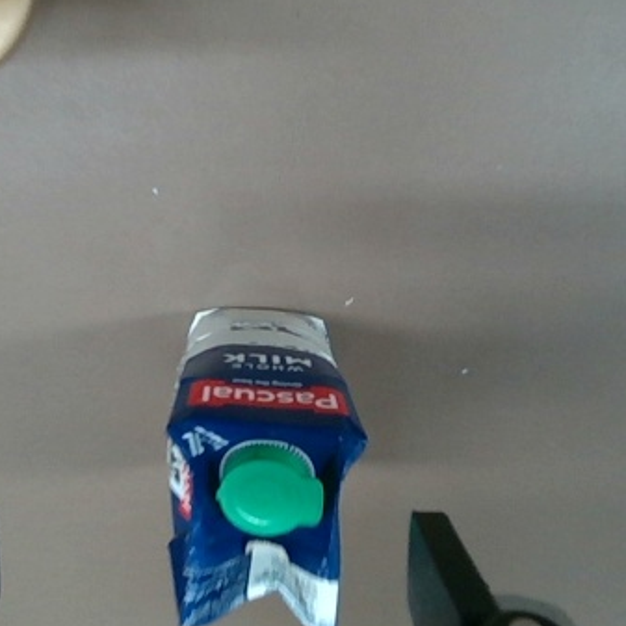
**how far till the fingertips are even with the red label at pixel (210, 394)
1: 5.7 centimeters
2: 17.3 centimeters
3: 3.3 centimeters
4: 9.9 centimeters**
4

**In the camera's picture, would you move the gripper up or down to point at the red label at pixel (210, 394)?
1: down
2: up**
2

